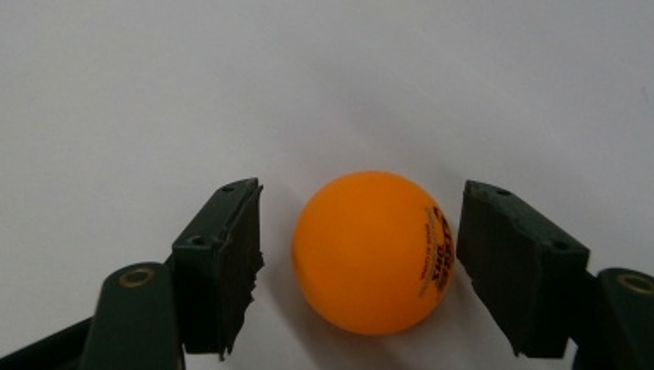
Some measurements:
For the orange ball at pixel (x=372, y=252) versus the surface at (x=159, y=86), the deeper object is the surface at (x=159, y=86).
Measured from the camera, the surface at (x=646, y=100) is 13.8 cm away.
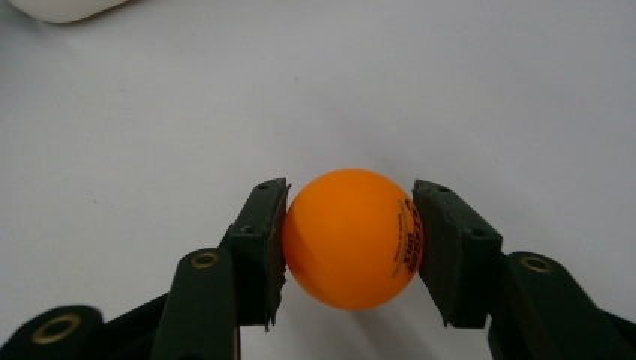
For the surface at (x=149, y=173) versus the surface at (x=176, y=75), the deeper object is the surface at (x=176, y=75).
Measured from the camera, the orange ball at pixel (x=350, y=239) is 6.9 cm away.
